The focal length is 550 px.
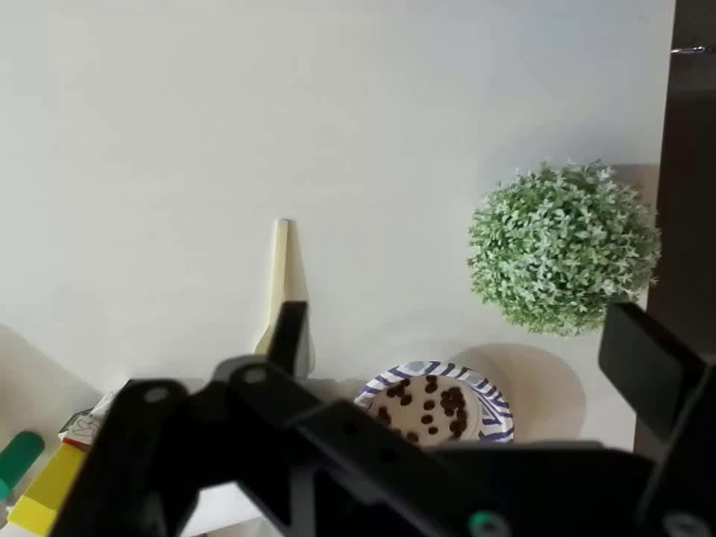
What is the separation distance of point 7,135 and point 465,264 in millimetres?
381

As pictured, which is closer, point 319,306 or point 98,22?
point 98,22

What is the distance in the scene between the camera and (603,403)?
0.511 m

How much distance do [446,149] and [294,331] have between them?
1.049ft

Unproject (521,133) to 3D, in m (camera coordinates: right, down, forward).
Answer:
(0.126, -0.104, 0.426)

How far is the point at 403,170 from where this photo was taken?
435 millimetres

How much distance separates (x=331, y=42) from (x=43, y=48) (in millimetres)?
215

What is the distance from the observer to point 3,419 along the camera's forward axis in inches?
20.36

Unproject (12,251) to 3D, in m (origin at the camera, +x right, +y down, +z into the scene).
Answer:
(-0.293, -0.014, 0.459)

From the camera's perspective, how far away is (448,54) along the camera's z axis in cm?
40.6

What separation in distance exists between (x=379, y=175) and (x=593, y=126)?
16.8 cm

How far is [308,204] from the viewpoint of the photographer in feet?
1.459

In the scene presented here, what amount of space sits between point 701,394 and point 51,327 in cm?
50.8

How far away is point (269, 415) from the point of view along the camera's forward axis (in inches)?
4.06

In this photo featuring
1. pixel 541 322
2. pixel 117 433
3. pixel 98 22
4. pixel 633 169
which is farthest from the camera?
pixel 633 169

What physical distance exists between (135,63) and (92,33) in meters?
0.036

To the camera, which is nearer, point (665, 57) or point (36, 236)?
point (665, 57)

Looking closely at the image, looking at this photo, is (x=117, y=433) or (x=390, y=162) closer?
(x=117, y=433)

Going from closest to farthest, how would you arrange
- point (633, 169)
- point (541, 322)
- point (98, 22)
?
point (541, 322), point (98, 22), point (633, 169)

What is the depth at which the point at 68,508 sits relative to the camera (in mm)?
81

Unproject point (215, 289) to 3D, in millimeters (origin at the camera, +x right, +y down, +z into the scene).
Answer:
(-123, 18, 470)

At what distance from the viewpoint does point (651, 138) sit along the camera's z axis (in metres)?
0.426

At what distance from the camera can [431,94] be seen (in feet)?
1.365
